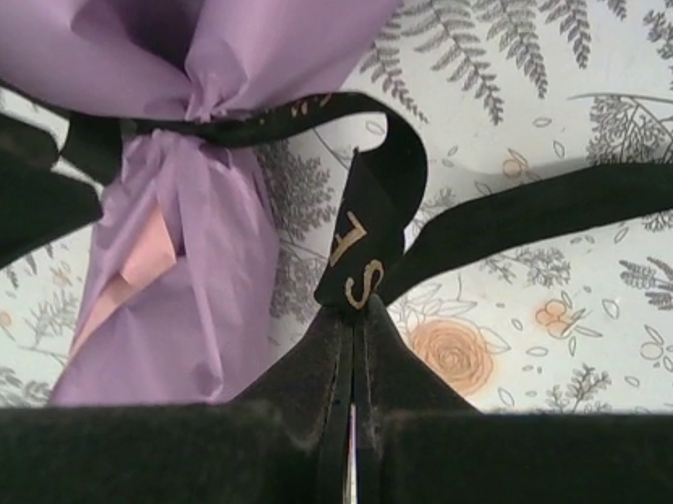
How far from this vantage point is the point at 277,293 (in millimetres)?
312

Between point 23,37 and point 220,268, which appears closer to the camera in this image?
point 23,37

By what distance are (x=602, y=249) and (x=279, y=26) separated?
5.93 inches

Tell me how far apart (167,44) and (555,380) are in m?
0.211

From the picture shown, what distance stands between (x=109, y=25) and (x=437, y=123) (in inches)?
4.99

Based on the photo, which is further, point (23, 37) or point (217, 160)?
point (217, 160)

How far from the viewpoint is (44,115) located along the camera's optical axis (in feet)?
1.066

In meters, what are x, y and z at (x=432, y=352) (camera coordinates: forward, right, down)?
(0.292, 0.044, 0.046)

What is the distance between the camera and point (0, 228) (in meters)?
0.194

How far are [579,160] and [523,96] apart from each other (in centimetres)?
3.3

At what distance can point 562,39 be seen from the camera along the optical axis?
22.8 cm

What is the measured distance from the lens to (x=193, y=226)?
249 mm

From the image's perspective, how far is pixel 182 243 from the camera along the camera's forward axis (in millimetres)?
265

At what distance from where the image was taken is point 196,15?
23.5 centimetres

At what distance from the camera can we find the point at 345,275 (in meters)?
0.129

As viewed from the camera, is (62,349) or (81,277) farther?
(62,349)

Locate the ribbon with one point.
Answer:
[385,186]

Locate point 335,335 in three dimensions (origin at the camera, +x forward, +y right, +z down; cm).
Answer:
(11.2, 0.0, 1.4)
